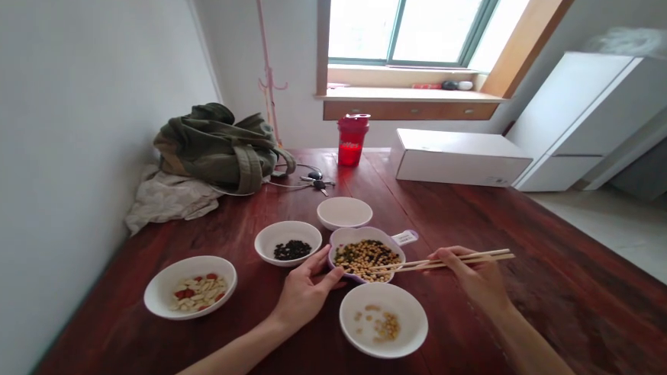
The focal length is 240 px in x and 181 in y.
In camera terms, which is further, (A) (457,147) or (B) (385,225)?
(A) (457,147)

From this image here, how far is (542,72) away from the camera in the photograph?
1.896 metres

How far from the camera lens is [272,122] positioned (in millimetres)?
1701

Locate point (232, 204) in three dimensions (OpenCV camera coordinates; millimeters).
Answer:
(-252, 56, 597)

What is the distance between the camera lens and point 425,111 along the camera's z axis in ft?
6.923

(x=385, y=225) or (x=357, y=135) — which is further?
(x=357, y=135)

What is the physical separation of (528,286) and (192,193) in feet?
2.353

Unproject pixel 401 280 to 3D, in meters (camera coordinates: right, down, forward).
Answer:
(0.128, 0.233, 0.437)

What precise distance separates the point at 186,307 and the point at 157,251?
0.588 ft

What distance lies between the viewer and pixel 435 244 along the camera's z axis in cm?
50.5

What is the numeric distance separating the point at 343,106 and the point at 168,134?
1.591 m

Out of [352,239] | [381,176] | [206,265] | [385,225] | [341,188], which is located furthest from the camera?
[381,176]

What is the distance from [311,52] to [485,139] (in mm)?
1258

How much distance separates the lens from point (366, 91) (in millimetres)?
1935

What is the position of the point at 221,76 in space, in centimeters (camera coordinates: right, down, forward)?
(-62.3, -81.5, 142.2)

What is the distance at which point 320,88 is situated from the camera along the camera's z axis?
1741mm

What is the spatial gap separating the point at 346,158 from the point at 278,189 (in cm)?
26.0

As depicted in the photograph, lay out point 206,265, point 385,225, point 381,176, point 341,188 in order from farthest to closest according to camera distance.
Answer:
point 381,176 → point 341,188 → point 385,225 → point 206,265

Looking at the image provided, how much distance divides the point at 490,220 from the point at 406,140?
1.213ft

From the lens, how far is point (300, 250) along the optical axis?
460 millimetres

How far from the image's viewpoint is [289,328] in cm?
28.7

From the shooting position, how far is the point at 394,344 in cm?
30.6

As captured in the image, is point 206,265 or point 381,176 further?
point 381,176
